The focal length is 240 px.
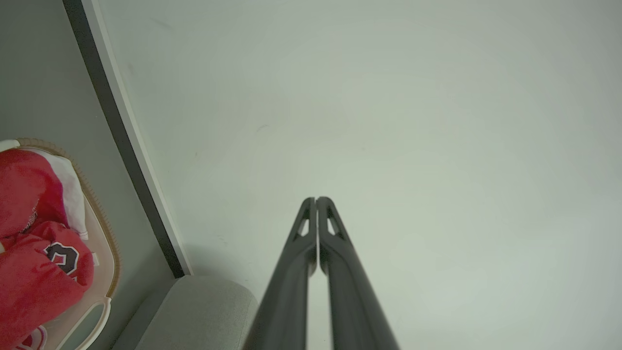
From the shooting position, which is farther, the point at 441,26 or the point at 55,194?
the point at 441,26

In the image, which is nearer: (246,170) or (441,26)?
(441,26)

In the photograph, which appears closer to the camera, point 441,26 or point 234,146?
point 441,26

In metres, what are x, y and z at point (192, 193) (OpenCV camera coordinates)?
(-0.335, 0.021, 0.660)

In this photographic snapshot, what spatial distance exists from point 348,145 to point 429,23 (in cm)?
28.9

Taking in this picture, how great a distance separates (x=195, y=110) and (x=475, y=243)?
86.5cm

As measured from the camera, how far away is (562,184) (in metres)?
0.599

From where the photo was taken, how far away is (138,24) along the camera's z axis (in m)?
0.453

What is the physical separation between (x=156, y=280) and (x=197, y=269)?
0.127 meters

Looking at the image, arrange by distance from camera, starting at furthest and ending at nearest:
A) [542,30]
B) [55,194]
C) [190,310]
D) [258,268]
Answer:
[258,268]
[190,310]
[542,30]
[55,194]

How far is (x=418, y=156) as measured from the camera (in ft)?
1.931

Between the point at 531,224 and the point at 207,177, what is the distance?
0.931 meters

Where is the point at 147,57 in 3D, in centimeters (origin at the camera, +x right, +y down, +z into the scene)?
(-34.6, -27.0, 48.4)

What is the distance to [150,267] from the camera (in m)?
0.720

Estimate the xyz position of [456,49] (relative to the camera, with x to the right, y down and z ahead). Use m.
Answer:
(0.291, -0.275, 0.466)

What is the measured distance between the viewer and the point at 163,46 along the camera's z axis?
0.473m

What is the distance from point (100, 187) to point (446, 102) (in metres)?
0.823

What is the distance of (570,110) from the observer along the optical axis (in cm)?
50.8

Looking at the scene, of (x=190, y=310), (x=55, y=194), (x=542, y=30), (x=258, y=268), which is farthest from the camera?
(x=258, y=268)

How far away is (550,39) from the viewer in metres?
0.444

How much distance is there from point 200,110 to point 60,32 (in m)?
0.293

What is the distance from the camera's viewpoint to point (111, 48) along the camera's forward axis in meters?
0.474

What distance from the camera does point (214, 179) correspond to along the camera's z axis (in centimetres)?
63.6
